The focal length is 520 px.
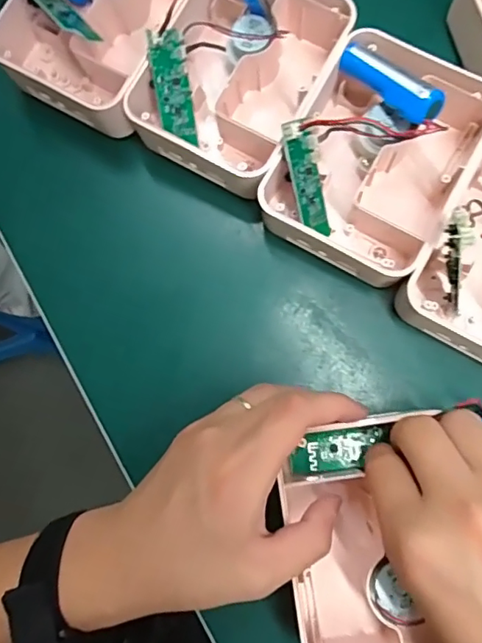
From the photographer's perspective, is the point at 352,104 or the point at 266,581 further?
the point at 352,104

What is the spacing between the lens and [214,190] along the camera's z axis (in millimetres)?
341

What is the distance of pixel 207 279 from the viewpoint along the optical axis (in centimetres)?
33.7

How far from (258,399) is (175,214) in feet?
0.447

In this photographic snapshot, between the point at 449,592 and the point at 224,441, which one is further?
the point at 224,441

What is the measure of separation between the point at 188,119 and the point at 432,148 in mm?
154

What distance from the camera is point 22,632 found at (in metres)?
0.247

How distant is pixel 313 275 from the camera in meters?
0.333

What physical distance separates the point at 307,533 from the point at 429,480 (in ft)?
0.240

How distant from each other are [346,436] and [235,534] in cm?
8.7

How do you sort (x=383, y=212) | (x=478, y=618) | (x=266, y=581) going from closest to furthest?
(x=478, y=618) < (x=266, y=581) < (x=383, y=212)

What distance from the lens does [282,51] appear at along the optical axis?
1.102 feet

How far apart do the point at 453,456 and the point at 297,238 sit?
0.153 metres

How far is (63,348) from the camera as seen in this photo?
0.328 metres

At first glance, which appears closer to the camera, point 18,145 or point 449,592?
point 449,592

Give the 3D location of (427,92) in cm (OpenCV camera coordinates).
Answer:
(9.9, -12.1, 27.2)

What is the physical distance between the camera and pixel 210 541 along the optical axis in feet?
0.813

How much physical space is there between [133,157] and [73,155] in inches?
1.52

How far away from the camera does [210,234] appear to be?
13.35 inches

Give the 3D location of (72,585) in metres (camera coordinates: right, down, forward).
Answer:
(-0.082, 0.129, 0.260)

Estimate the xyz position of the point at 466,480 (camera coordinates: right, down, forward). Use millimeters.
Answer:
(89, 62, 209)

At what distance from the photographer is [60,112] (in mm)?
341

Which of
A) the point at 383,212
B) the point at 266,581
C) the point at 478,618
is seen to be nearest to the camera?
the point at 478,618
